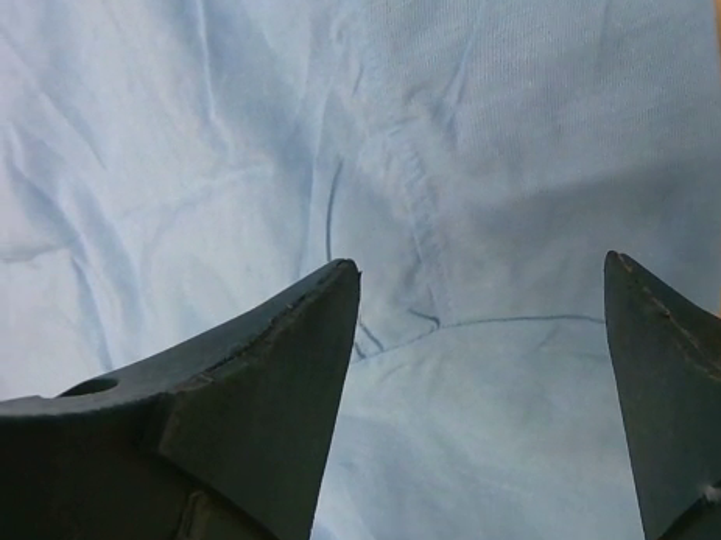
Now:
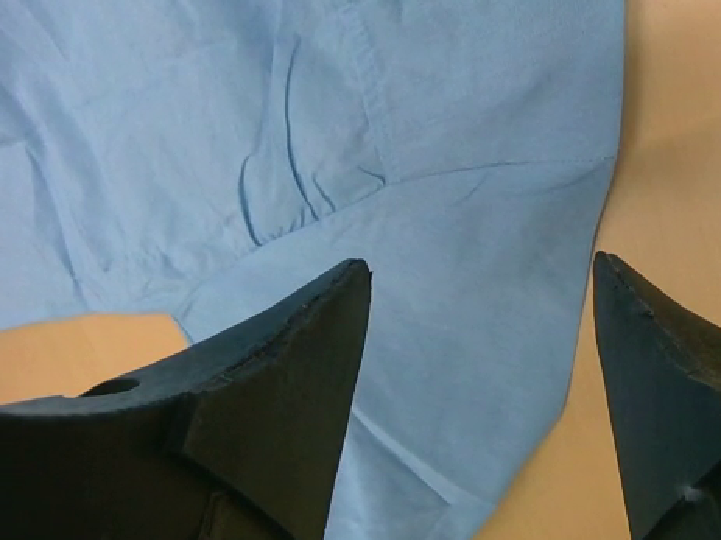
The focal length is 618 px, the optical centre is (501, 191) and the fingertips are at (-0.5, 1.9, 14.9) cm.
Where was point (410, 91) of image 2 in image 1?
[468, 226]
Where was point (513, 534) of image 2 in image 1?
out of view
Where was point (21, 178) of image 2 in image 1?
[66, 284]
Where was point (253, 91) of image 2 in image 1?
[291, 219]
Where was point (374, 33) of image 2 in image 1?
[425, 159]
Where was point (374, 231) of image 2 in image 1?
[427, 373]
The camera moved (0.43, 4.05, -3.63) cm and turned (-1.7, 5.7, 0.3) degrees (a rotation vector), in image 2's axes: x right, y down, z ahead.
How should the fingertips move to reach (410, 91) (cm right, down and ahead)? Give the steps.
In image 1: (468, 226)
Lens distortion: small
Corrected for the turn = (468, 226) rotated by (1.7, -5.7, -0.3) degrees = (406, 208)
Parallax in y = 208 − 91 = 117 px
Pixels from centre = 208 − 191 = 17 px
Depth = (focal length × move down − pixels from centre × move ahead) ÷ parallax = (618 × 4.05 − 17 × (-3.63)) ÷ 117 = (2502.9 − (-61.71)) ÷ 117 = 2564.61 ÷ 117 = 21.9 cm
Right of the camera = (x − centre x) × depth ÷ focal length = (410 − 501) × 21.9 ÷ 618 = -3.2 cm
Down from the camera = (y − centre y) × depth ÷ focal length = (91 − 191) × 21.9 ÷ 618 = -3.5 cm
From the fingertips = (right, down, depth) − fingertips = (-3.2, -3.5, 21.9) − (-0.5, 1.9, 14.9) = (-2.7, -5.4, 7.0) cm
If I closed now, would that point be between the fingertips? no
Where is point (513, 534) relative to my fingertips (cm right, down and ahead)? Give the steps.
In image 1: out of view, so can't triangulate
Depth ≈ 26.5 cm
Right of the camera ≈ 0.5 cm
Down from the camera ≈ 14.9 cm
From the fingertips = (right, down, depth) − fingertips = (0.5, 14.9, 26.5) − (-0.5, 1.9, 14.9) = (1.0, 13.0, 11.6) cm
If I closed now, would that point be between the fingertips? no
